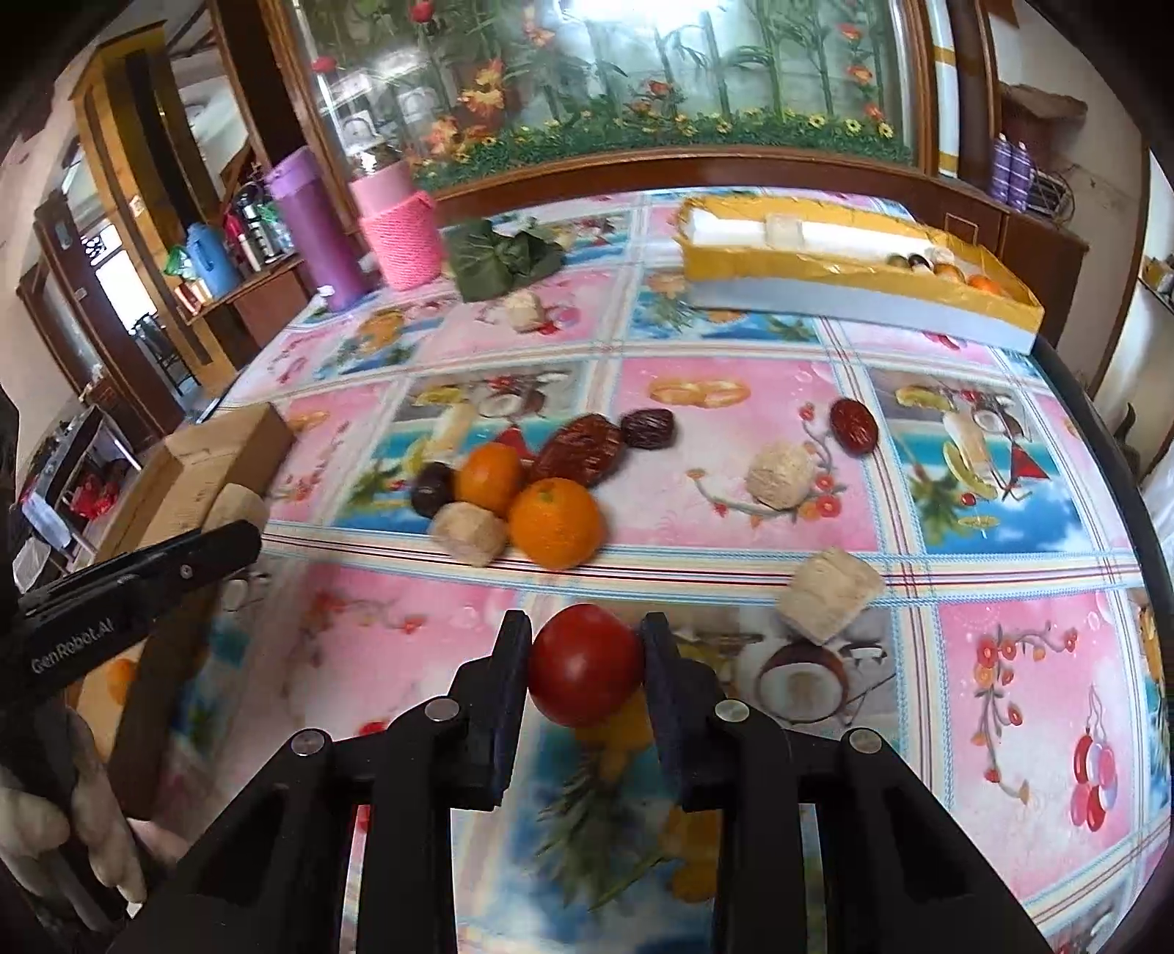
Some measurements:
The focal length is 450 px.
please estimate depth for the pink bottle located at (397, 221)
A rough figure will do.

37 centimetres.

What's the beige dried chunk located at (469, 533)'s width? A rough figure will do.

3 centimetres.

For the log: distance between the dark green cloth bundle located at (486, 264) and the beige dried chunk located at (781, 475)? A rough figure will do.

32 centimetres.

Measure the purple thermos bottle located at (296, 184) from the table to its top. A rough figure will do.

20 centimetres.

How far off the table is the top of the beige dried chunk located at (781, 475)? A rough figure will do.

2 centimetres.

